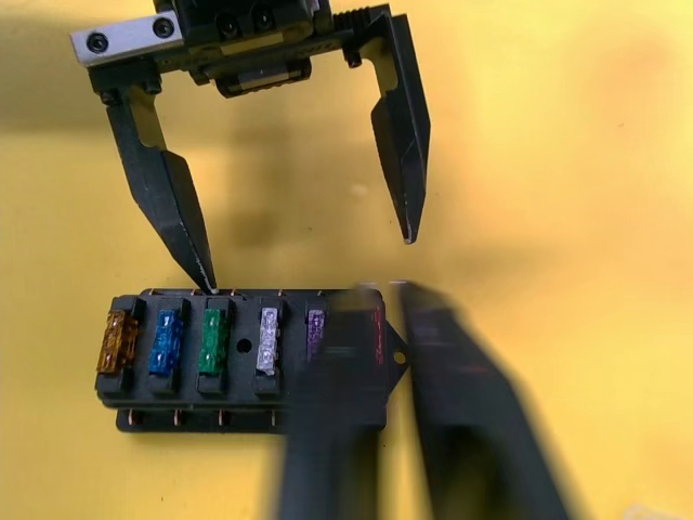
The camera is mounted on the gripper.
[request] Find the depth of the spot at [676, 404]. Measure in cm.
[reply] 15.7 centimeters.
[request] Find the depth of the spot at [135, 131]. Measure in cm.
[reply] 13.3 centimeters.
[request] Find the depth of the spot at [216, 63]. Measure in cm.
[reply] 14.3 centimeters.
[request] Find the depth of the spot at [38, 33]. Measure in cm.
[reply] 21.8 centimeters.
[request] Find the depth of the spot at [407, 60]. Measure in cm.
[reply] 14.2 centimeters.
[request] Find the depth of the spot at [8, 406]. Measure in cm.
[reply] 15.1 centimeters.
